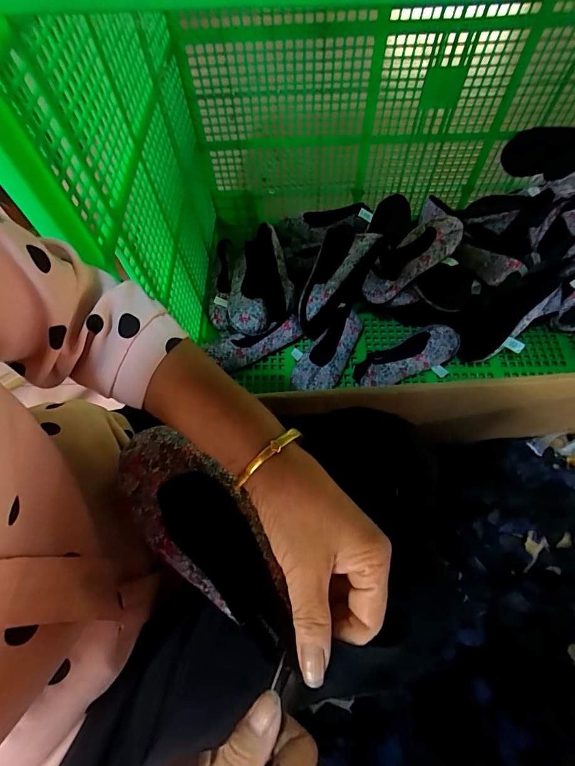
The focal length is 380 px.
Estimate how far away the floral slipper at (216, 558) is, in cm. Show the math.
Edge pixels: (121, 452), (291, 624)
Real size across the view ≈ 18.4 cm
Apparent size = sqrt((291 - 121)^2 + (624 - 452)^2) = 242 px
Distance = focal length * real size / apparent size = 380 * 18.4 / 242 = 28.9 cm
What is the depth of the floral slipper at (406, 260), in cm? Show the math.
Edge pixels: (362, 295), (460, 220)
Real size across the view ≈ 24.4 cm
Apparent size = sqrt((460 - 362)^2 + (295 - 220)^2) = 123 px
Distance = focal length * real size / apparent size = 380 * 24.4 / 123 = 75.4 cm
